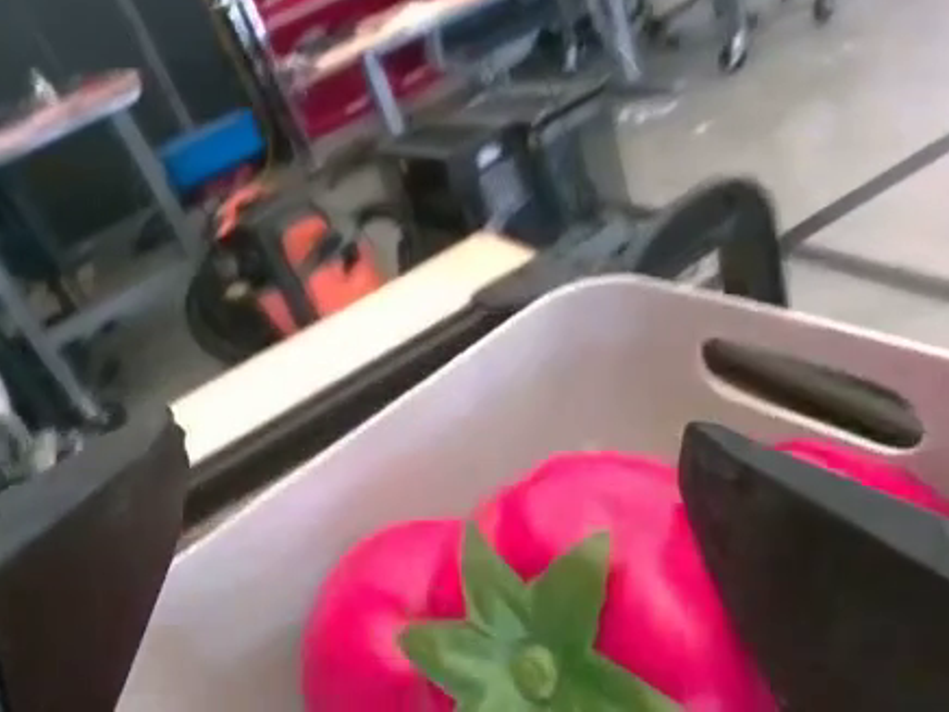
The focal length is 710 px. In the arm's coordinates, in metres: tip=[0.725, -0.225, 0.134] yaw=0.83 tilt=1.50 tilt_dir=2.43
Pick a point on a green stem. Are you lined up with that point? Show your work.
Green stem: at (549, 582)
Spot straight below the gripper: (509, 568)
Gap right in the image ≈ 0.006 m
Gap up in the image ≈ -0.005 m
Image right, in the arm's axes = (cos(yaw), sin(yaw)) = (cos(0.83), sin(0.83)) = (0.675, 0.738)
Image up, in the arm's axes = (-sin(yaw), cos(yaw)) = (-0.738, 0.675)
Move = gap right * image right + gap up * image up = 0.006 * (0.675, 0.738) + (-0.005) * (-0.738, 0.675) = (0.008, 0.001) m
Target = tip + move = (0.725, -0.225) + (0.008, 0.001) = (0.733, -0.224) m
Distance to move = sqrt(0.008^2 + 0.001^2) = 0.008 m
Lined up (within 0.02 m)? 0.008 < 0.02, so yes
